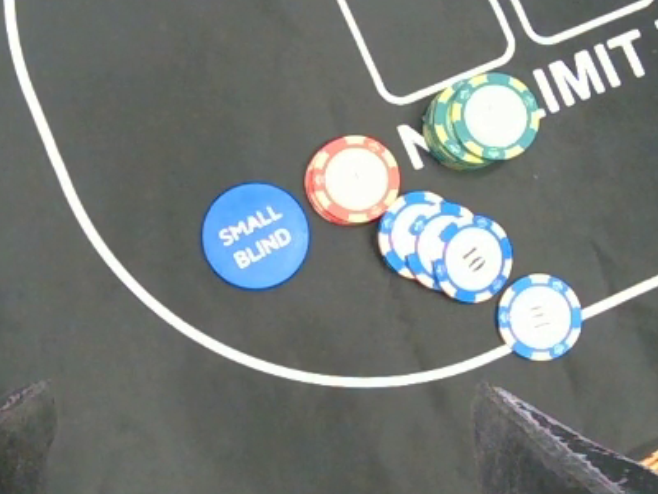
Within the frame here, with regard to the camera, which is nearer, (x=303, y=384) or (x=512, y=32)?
(x=303, y=384)

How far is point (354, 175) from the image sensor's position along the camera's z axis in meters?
0.32

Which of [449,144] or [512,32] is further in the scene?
[512,32]

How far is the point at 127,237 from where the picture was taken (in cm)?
32.0

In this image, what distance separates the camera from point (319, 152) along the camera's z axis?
1.065ft

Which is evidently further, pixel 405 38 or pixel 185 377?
pixel 405 38

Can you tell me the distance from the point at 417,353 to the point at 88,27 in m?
0.22

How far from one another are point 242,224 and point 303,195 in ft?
0.10

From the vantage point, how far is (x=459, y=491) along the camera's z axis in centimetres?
31.9

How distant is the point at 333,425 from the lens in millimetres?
318

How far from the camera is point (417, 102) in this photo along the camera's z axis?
0.34m

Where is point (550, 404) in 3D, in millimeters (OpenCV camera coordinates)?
(102, 73, 328)

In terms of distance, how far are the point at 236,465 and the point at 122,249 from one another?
0.11m

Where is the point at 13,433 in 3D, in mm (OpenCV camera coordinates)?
(-56, 33, 122)

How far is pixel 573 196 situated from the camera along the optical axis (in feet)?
1.12

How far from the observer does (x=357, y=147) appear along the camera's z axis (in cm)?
32.5

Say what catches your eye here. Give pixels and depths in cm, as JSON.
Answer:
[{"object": "red chip", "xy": [352, 180], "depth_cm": 32.3}]

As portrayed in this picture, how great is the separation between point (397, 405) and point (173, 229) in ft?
0.43
